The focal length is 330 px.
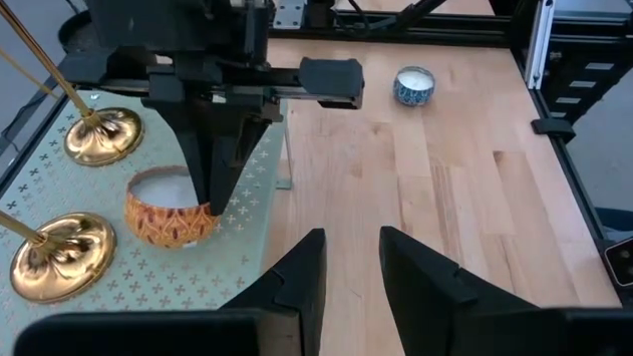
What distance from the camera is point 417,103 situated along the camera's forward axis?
1.631 ft

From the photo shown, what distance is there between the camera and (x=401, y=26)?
1.907 feet

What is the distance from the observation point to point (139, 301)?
215 millimetres

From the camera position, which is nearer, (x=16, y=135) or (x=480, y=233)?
(x=480, y=233)

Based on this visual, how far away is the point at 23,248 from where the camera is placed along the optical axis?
226mm

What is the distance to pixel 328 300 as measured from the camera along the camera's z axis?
0.35 m

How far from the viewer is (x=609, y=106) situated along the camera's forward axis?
5.202 feet

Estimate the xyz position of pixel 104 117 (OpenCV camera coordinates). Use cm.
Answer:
(-18.7, -5.3, 28.7)

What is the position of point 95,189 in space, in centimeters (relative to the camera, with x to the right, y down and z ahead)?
(-18.0, 0.9, 26.5)

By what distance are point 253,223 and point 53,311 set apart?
0.459 feet

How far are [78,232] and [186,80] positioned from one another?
5.62 inches

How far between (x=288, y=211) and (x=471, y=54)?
1.464 ft

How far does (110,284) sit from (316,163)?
28.1cm

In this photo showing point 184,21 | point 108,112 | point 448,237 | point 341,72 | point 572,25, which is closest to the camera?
point 184,21

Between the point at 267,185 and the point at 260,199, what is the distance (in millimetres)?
14

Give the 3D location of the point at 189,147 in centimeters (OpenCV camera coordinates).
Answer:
(-7.8, -1.8, 20.0)

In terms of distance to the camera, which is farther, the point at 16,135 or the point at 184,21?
the point at 16,135

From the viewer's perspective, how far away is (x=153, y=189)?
0.22m

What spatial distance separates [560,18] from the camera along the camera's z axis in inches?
24.18

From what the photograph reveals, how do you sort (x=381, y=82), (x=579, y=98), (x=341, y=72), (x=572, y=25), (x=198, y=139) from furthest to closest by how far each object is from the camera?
1. (x=579, y=98)
2. (x=572, y=25)
3. (x=381, y=82)
4. (x=198, y=139)
5. (x=341, y=72)

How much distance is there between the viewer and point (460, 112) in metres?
0.50

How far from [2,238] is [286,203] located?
0.853 ft

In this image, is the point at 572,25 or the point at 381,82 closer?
the point at 381,82
